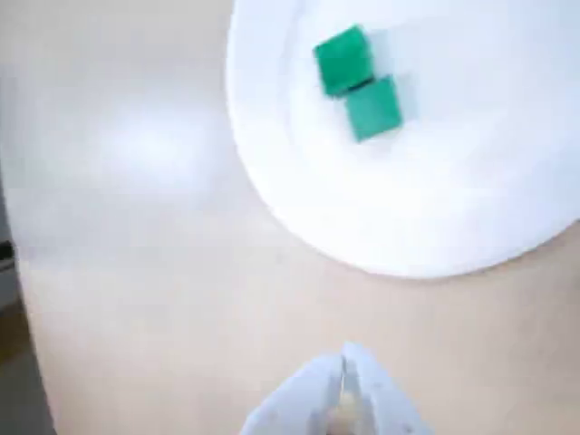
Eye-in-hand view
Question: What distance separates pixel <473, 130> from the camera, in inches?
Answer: 5.8 in

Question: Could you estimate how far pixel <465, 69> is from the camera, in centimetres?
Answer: 14.1 cm

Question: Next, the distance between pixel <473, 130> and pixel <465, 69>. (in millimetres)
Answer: 27 mm

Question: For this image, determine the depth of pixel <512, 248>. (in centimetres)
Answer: 14.7 cm

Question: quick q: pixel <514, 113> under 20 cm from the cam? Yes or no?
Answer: yes

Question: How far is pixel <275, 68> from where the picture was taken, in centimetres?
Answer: 16.9 cm

